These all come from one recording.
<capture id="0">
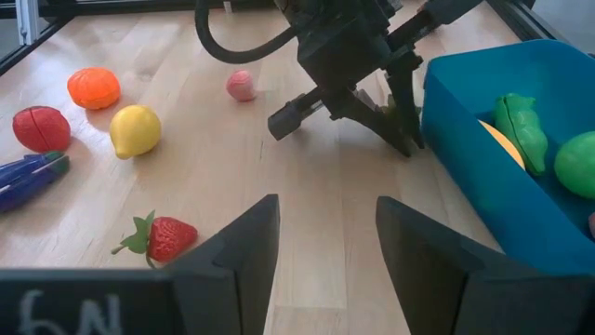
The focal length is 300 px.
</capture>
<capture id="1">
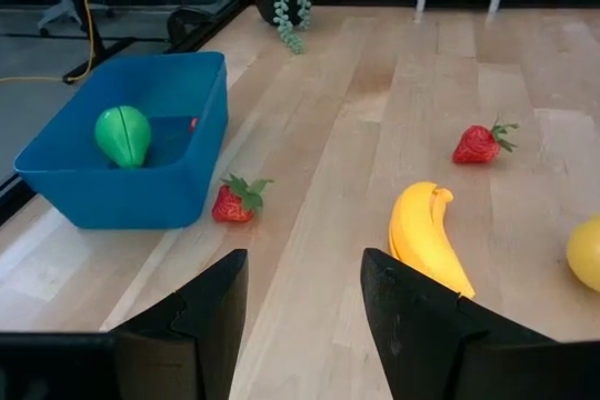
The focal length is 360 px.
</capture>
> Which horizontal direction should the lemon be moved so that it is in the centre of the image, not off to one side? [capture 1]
Left
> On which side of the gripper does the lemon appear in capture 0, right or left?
Left
